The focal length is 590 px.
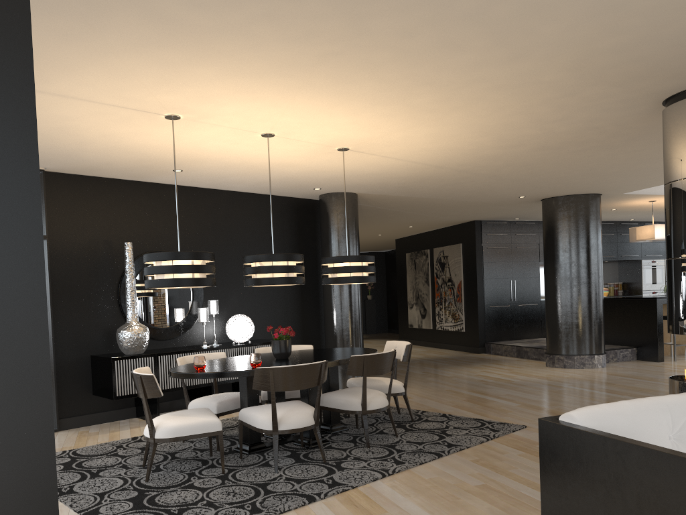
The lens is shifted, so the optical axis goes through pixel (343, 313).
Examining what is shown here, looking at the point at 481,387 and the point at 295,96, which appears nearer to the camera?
the point at 295,96

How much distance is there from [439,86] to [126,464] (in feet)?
12.3

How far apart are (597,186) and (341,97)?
18.5 feet

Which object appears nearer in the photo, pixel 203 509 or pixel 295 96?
pixel 203 509

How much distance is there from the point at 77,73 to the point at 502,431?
4343mm

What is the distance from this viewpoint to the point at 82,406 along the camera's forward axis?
6425 mm

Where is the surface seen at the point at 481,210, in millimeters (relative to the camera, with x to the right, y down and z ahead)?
(2507, -1871, 10717)

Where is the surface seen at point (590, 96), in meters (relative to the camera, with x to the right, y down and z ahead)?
(1.89, -1.65, 4.50)

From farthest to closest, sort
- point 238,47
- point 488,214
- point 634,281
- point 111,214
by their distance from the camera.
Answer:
point 634,281 > point 488,214 > point 111,214 > point 238,47

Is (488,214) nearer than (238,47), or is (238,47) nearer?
(238,47)

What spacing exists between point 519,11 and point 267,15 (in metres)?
1.30

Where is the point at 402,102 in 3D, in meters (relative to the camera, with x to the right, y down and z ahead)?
(0.45, -1.59, 4.45)

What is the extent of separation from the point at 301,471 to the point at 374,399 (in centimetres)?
104

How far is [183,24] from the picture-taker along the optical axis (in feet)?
10.0

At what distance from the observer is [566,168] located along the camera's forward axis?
7200 mm

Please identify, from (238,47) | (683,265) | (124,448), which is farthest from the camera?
(124,448)

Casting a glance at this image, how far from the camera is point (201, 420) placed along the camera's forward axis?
4.36 meters

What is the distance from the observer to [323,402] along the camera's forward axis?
5.20 metres

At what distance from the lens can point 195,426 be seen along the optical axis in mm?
4331

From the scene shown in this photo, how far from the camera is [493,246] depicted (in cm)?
1220

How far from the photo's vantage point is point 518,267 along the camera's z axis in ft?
40.8

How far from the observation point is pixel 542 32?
3.33 metres

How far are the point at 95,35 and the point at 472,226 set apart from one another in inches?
388
